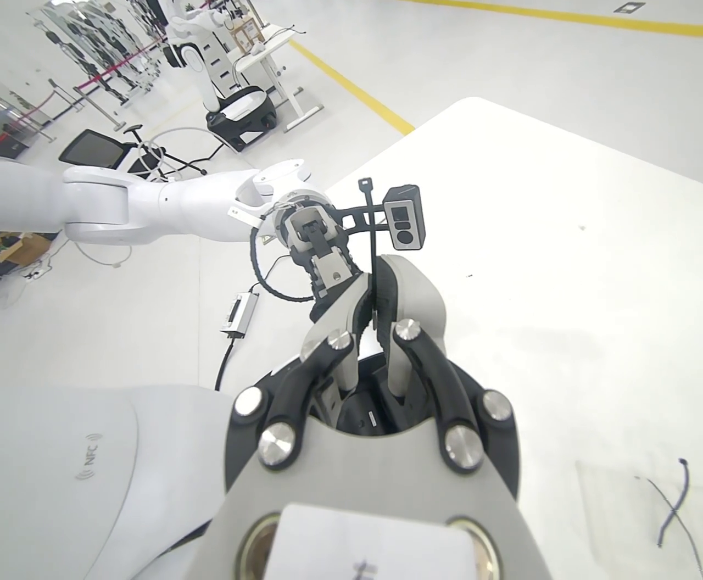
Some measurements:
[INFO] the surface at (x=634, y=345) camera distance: 33.6 centimetres
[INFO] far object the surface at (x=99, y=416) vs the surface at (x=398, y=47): The surface at (x=398, y=47)
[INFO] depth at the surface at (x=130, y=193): 36.2 centimetres
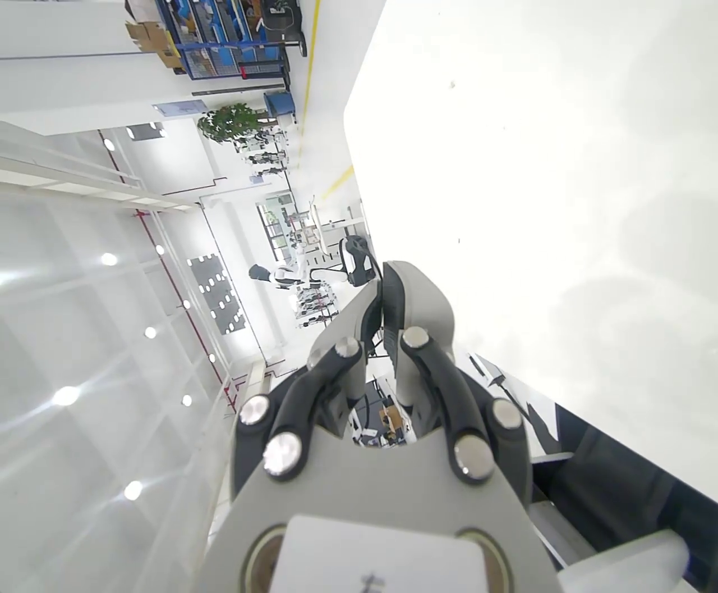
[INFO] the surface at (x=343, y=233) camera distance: 376.4 centimetres
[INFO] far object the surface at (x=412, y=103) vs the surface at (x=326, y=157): The surface at (x=326, y=157)
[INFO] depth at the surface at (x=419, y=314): 9.9 centimetres
